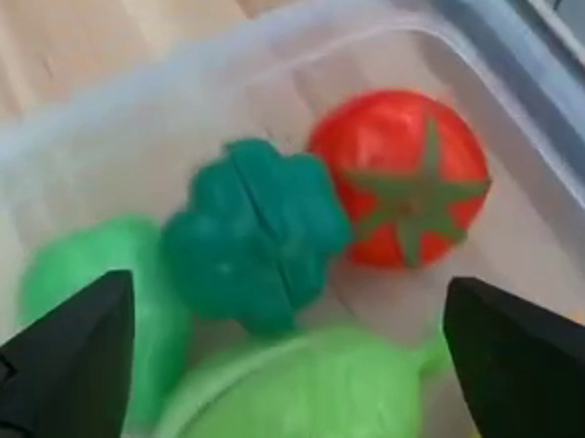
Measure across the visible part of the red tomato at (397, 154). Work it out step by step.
Real span ≈ 5.1 cm
Opposite edges: (373, 92), (437, 259)
Span in the image = √((437 - 373)² + (259 - 92)²) = 179 px
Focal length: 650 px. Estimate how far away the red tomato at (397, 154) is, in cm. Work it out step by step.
Depth = focal length · real span / span in the image = 650 · 5.1 / 179 = 18.5 cm
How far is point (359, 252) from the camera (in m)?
0.183
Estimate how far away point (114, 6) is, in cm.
26.1
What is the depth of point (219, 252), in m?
0.158
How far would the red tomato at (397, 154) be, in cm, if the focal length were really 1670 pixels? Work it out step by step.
Depth = focal length · real span / span in the image = 1670 · 5.1 / 179 = 47.6 cm
